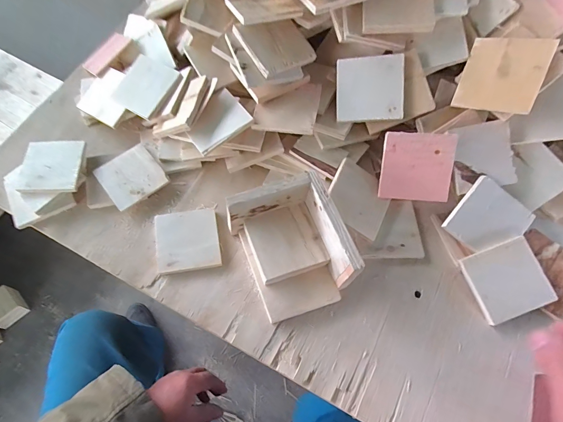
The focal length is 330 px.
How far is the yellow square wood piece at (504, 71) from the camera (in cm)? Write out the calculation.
Edge pixels: (450, 105), (558, 40)
Physical size ≈ 17.6 cm
Size in pixels = √((558 - 450)² + (105 - 40)²) = 126 px
Depth = focal length × physical size / size in pixels = 330 × 17.6 / 126 = 46.1 cm
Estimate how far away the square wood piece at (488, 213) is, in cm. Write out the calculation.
Edge pixels: (468, 190), (522, 235)
Physical size ≈ 9.9 cm
Size in pixels = √((522 - 468)² + (235 - 190)²) = 70 px
Depth = focal length × physical size / size in pixels = 330 × 9.9 / 70 = 46.7 cm
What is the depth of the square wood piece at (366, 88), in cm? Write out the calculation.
Edge pixels: (371, 56), (371, 121)
Physical size ≈ 9.8 cm
Size in pixels = 121 - 56 = 65 px
Depth = focal length × physical size / size in pixels = 330 × 9.8 / 65 = 49.8 cm
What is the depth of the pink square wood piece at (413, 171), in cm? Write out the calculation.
Edge pixels: (381, 166), (453, 166)
Physical size ≈ 10.4 cm
Size in pixels = 453 - 381 = 72 px
Depth = focal length × physical size / size in pixels = 330 × 10.4 / 72 = 47.7 cm
